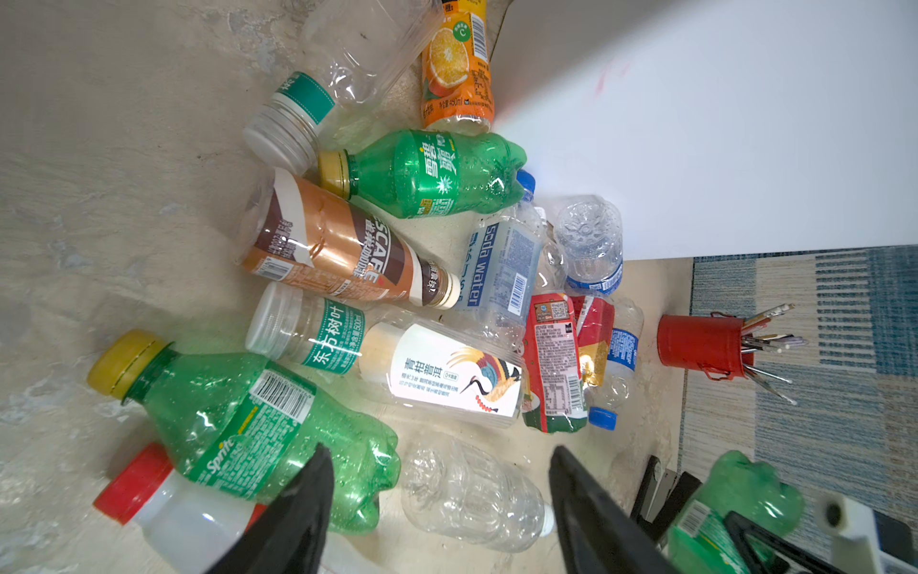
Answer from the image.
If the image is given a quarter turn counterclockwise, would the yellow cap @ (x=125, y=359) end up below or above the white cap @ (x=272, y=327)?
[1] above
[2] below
[2] below

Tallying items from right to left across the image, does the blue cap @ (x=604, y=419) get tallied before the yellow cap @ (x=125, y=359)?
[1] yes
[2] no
[1] yes

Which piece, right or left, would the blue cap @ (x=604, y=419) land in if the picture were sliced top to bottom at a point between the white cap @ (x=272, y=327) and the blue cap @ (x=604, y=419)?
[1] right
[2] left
[1] right

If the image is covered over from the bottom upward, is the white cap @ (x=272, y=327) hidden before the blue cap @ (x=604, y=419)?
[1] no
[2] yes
[1] no

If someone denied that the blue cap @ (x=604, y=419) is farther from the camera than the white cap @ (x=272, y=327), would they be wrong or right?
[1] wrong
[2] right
[1] wrong

